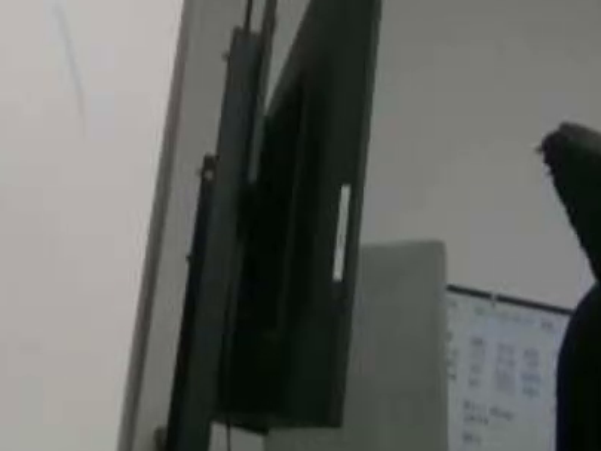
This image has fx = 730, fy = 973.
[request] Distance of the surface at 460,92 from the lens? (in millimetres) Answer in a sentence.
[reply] Along the camera's viewing axis, the surface at 460,92 is 2907 millimetres out.
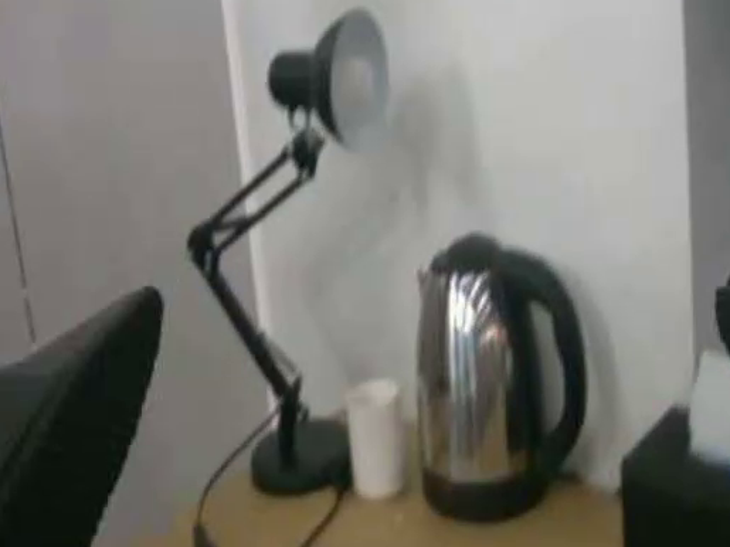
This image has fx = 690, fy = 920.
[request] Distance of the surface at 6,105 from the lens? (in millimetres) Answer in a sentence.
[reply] Along the camera's viewing axis, the surface at 6,105 is 1098 millimetres out.
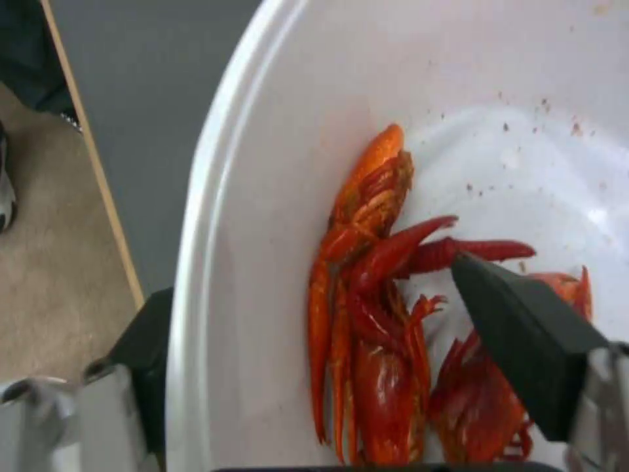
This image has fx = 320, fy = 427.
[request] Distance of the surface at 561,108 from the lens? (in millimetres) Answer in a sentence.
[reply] Along the camera's viewing axis, the surface at 561,108 is 162 millimetres out.
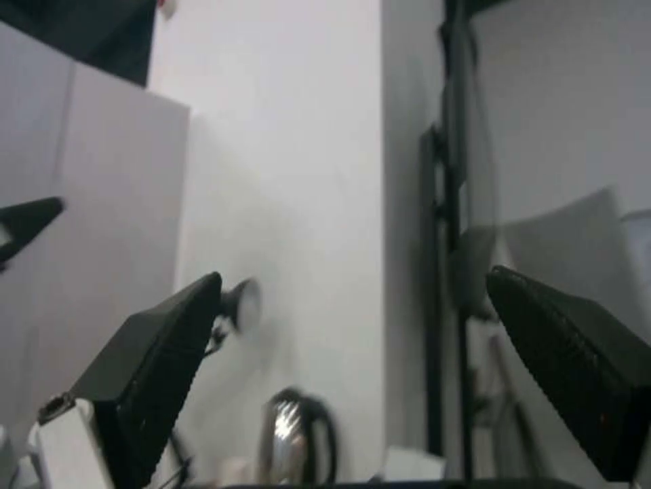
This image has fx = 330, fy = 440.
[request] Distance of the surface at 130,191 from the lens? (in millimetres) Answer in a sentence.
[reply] Along the camera's viewing axis, the surface at 130,191 is 1127 millimetres out.
